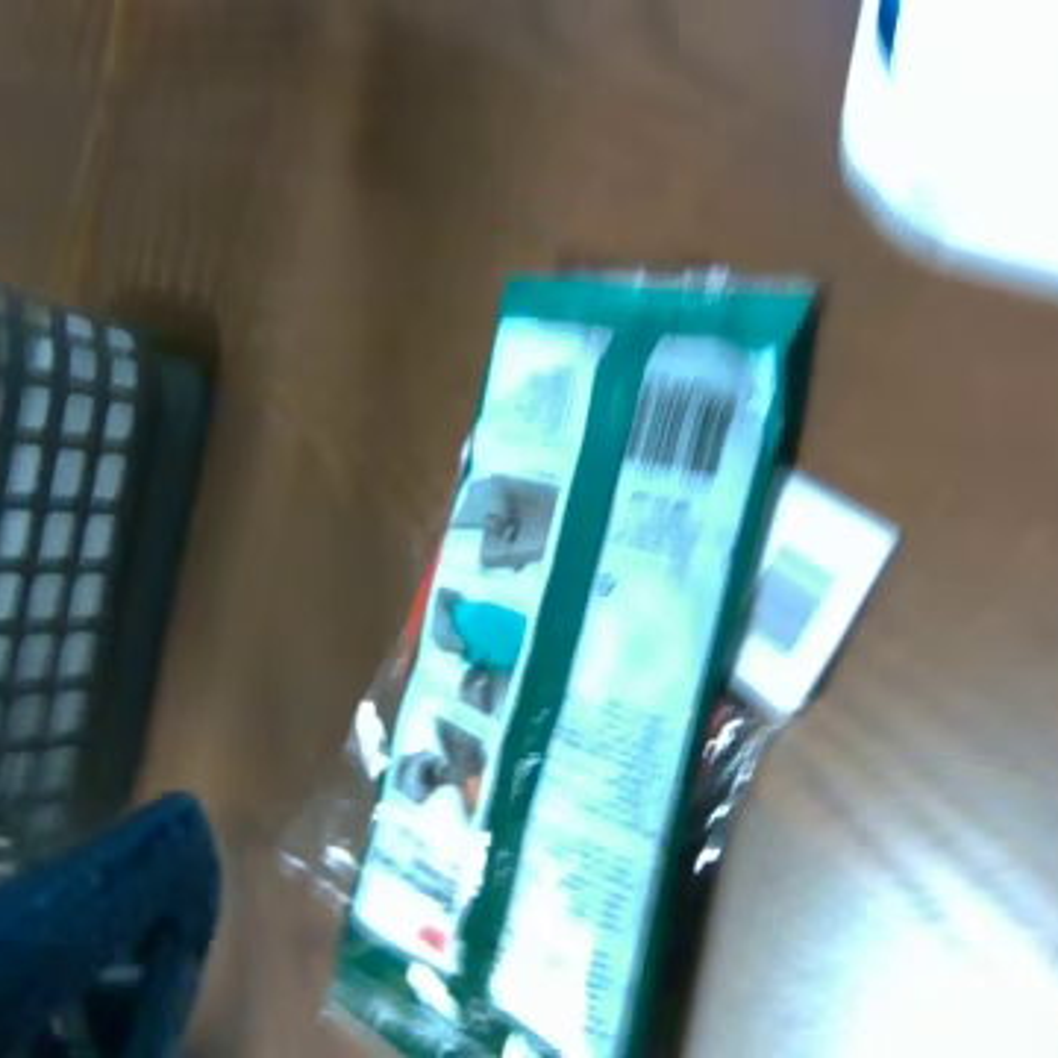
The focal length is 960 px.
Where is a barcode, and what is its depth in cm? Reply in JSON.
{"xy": [689, 409], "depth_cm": 31.7}
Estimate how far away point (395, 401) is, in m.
0.461
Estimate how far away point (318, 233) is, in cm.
52.2
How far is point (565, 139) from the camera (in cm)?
39.7
